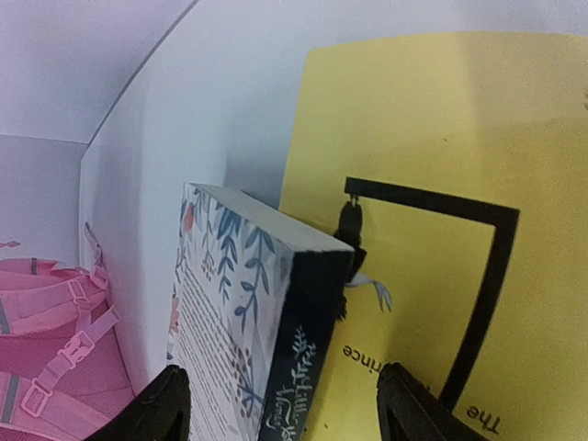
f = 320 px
Which one is deeper in the image, the surface at 50,72 or the yellow book near 441,202? the surface at 50,72
State how much farther from the camera the surface at 92,281 is than the surface at 77,364. No need to be exact. ~4 inches
How far away does the floral book near 248,331 sit from the point where this was shot? No need to be exact. ~4 inches
Is the surface at 74,213 more remote from the camera than the surface at 458,33? (Y/N) Y
Distance of the surface at 173,249 from the lens? No need to be exact. ~11 inches
Could you estimate how far the surface at 156,213 is from the camera? No need to be exact. ~12 inches
